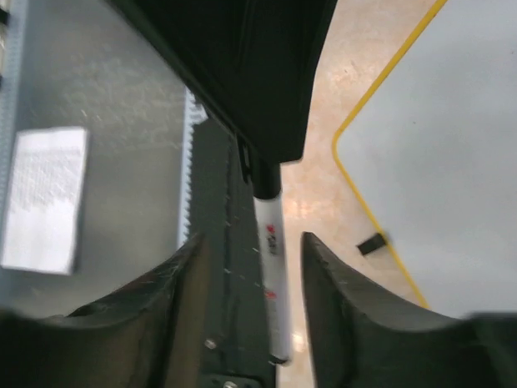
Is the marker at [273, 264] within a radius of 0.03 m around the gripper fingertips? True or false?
true
